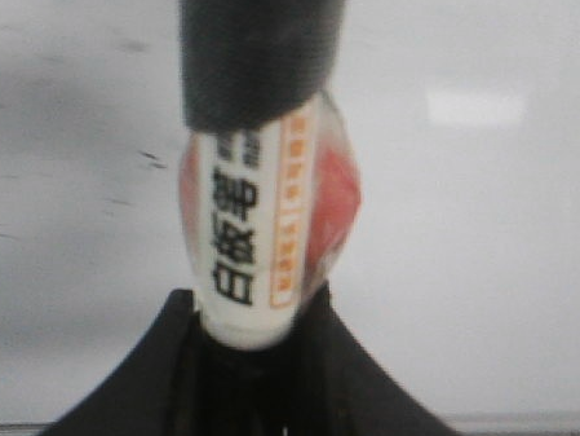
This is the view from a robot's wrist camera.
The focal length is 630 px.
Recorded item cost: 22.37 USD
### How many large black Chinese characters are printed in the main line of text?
Three characters

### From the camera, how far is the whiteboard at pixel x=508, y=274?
Looking through the camera, the whiteboard at pixel x=508, y=274 is about 8.9 in away.

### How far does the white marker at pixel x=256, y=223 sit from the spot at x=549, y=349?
Straight-line distance, the spot at x=549, y=349 to the white marker at pixel x=256, y=223: 8.4 in.

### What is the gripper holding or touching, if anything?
A whiteboard marker

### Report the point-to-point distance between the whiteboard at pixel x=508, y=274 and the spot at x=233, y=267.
The actual distance between the whiteboard at pixel x=508, y=274 and the spot at x=233, y=267 is close to 6.2 in.

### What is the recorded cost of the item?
The recorded cost of the item is 22.37 USD.

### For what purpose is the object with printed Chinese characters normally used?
It is normally used for writing or drawing on a whiteboard.

